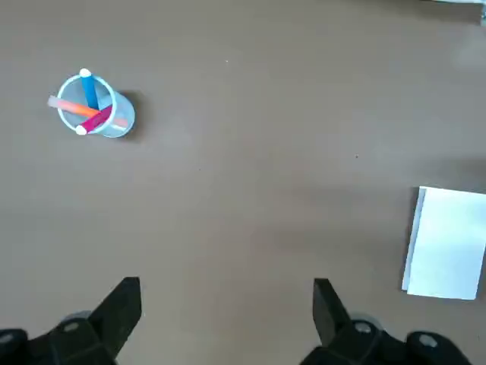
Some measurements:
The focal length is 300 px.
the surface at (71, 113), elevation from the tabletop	68 mm
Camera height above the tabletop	560 mm
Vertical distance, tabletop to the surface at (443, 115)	0 mm
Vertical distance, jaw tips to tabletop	408 mm
